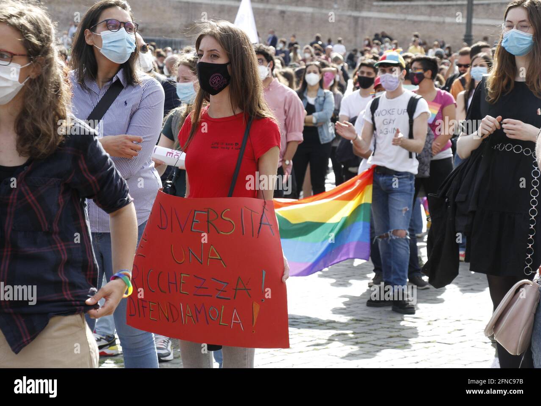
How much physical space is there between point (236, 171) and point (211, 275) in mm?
478

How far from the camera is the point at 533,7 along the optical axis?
4.36 metres

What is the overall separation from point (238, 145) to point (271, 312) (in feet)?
2.46

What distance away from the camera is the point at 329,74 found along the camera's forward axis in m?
12.5

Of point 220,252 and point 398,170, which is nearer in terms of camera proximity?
point 220,252

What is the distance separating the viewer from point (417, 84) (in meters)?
8.71

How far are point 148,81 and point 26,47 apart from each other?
176 cm

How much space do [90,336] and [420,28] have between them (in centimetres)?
5622

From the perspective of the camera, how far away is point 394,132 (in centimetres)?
694

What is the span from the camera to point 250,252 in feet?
11.2

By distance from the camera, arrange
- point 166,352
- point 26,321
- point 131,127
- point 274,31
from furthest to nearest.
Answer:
point 274,31 → point 166,352 → point 131,127 → point 26,321

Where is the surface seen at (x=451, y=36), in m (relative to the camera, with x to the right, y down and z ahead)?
(12.26, -11.29, 55.19)

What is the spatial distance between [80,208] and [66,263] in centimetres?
21

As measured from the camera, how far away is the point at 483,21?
5550 centimetres

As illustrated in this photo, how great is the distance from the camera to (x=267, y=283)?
11.2 feet

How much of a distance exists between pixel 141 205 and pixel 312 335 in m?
2.07

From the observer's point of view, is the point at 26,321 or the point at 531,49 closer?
the point at 26,321

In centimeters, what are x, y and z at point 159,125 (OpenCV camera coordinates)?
(-57, -40, 421)

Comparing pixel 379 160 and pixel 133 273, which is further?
pixel 379 160

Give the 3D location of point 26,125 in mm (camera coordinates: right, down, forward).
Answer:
(-741, -236, 2473)

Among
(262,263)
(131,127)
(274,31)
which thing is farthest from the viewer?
(274,31)

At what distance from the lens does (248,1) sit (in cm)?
1291

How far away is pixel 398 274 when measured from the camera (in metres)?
6.90
